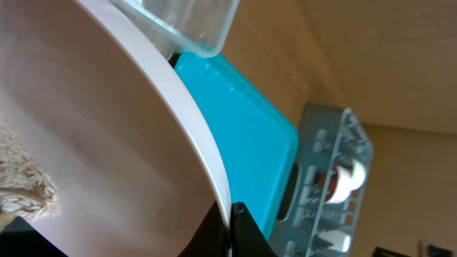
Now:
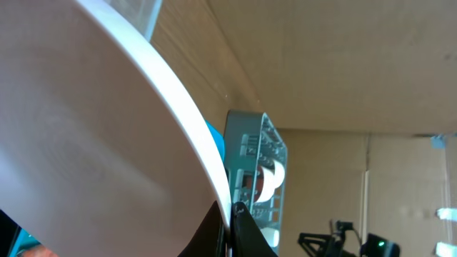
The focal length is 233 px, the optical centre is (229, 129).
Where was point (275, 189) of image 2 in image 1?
[352, 191]
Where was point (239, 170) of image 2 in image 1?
[311, 167]
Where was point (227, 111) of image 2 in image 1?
[304, 104]
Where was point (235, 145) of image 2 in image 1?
[309, 140]
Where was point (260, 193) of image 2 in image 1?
[332, 193]
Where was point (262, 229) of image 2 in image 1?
[329, 231]
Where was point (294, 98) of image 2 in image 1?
[388, 91]
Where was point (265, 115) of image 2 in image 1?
[347, 110]
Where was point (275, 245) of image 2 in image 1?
[345, 250]
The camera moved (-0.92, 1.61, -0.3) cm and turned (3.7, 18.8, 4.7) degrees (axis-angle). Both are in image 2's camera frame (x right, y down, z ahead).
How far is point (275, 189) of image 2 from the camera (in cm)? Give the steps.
Same point in image 1: (352, 191)
Lens distortion: small
Corrected for the turn = (352, 191) rotated by (-3.7, -18.8, -4.7) degrees = (272, 193)
Disparity in y = 193 − 189 = 4 px, too small to triangulate
Depth ≈ 101.2 cm
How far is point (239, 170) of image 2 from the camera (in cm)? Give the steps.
Same point in image 1: (311, 167)
Lens distortion: small
Corrected for the turn = (311, 167) rotated by (-3.7, -18.8, -4.7) degrees = (235, 177)
Disparity in y = 177 − 170 = 7 px, too small to triangulate
Depth ≈ 61.2 cm
